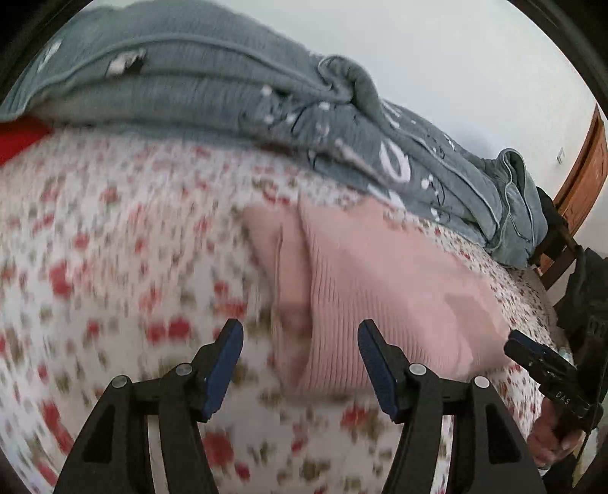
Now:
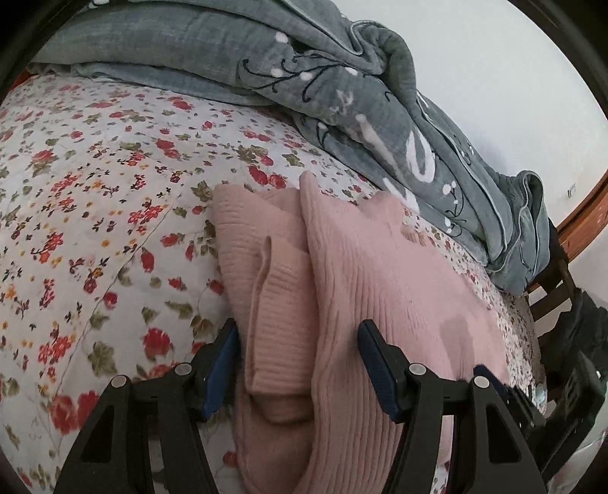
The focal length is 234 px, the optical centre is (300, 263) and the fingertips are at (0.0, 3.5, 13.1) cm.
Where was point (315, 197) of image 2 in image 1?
[307, 213]
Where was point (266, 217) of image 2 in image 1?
[278, 231]
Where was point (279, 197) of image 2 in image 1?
[285, 214]
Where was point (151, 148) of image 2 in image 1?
[192, 187]
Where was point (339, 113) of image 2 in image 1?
[321, 143]
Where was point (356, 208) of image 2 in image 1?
[345, 215]
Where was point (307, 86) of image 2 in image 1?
[293, 126]
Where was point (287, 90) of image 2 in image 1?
[279, 132]
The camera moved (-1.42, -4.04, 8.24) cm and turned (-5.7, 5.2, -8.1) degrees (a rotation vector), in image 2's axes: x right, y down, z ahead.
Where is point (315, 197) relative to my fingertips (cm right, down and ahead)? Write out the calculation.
In image 1: (307, 213)
Lens distortion: small
With the camera's turn undone = (307, 213) rotated by (5.7, -5.2, 8.1) degrees = (295, 188)
Shift in x = 295 − 315 = -20 px
Pixels from centre = 295 − 300 = -5 px
Depth = (focal length × move right − pixels from centre × move ahead) / shift = (234 × (-1.42) − (-5) × 8.24) / (-20) = (-332.28 − (-41.2)) / (-20) = -291.08 / (-20) = 14.6 cm
Right of the camera = (x − centre x) × depth / focal length = (315 − 300) × 14.6 / 234 = 0.9 cm
Down from the camera = (y − centre y) × depth / focal length = (197 − 263) × 14.6 / 234 = -4.1 cm
From the fingertips = (right, down, depth) − fingertips = (0.9, -4.1, 14.6) − (0.0, 3.5, 13.1) = (0.9, -7.6, 1.5) cm
Would closing now pinch that exact spot? no
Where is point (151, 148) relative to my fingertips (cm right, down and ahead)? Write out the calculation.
In image 1: (192, 187)
Lens distortion: too large to triangulate
Depth ≈ 14.3 cm
Right of the camera ≈ -12.0 cm
Down from the camera ≈ -9.3 cm
From the fingertips = (right, down, depth) − fingertips = (-12.0, -9.3, 14.3) − (0.0, 3.5, 13.1) = (-12.0, -12.8, 1.2) cm
Would closing now pinch that exact spot? no
